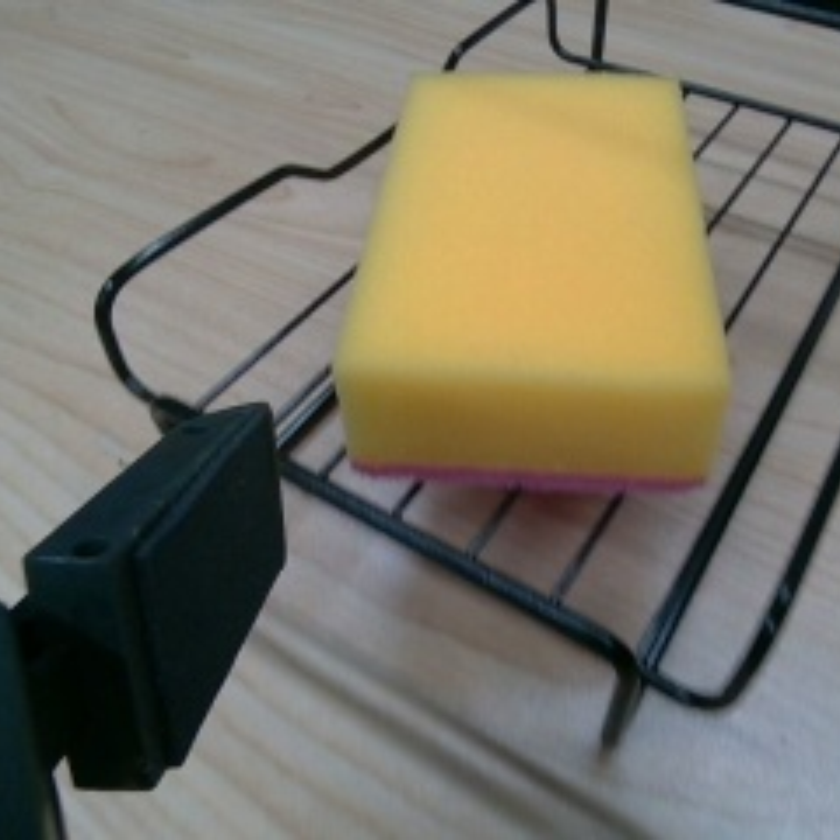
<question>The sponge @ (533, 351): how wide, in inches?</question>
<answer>2.6in.</answer>
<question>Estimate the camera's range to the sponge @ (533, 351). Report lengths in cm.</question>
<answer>12.9cm.</answer>
